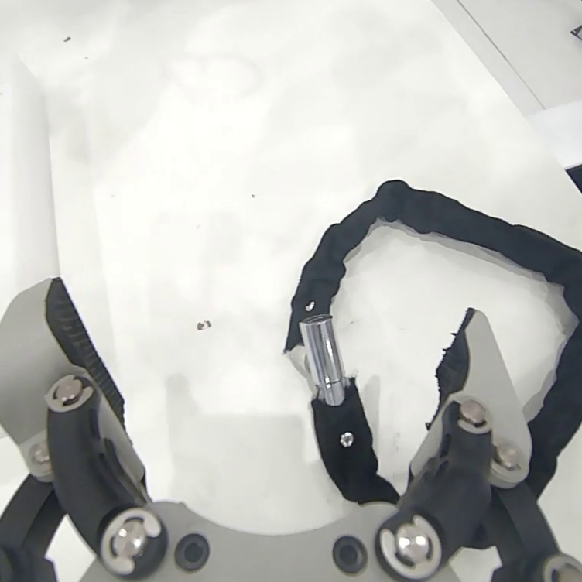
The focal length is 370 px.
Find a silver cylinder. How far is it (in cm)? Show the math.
Location: (323, 361)
Endpoints: (314, 316), (334, 406)
Apparent span = √((334 - 314)² + (406 - 316)²) = 92 px
Actual span ≈ 4.8 cm
Depth = focal length · actual span / apparent span = 370 · 4.8 / 92 = 19.3 cm
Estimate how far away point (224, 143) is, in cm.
29.8
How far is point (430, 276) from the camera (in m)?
0.24
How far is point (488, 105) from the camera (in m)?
0.30
